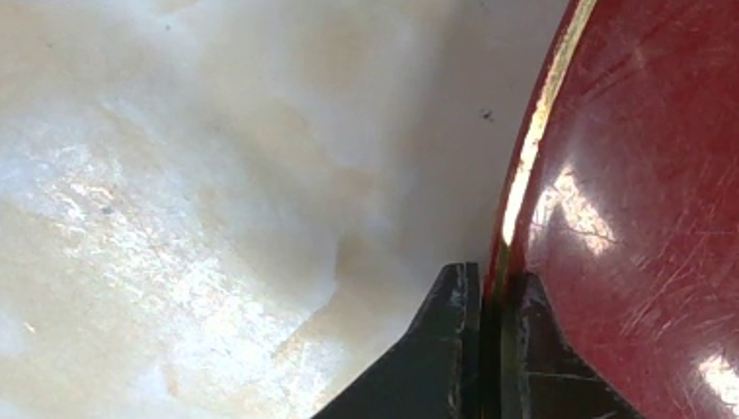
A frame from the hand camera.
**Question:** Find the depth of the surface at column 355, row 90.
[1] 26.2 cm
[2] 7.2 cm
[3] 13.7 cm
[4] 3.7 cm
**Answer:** 3

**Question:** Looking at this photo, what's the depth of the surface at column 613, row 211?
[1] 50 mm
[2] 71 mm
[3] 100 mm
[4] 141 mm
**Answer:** 4

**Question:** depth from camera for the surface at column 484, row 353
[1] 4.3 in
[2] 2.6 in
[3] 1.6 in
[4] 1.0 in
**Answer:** 1

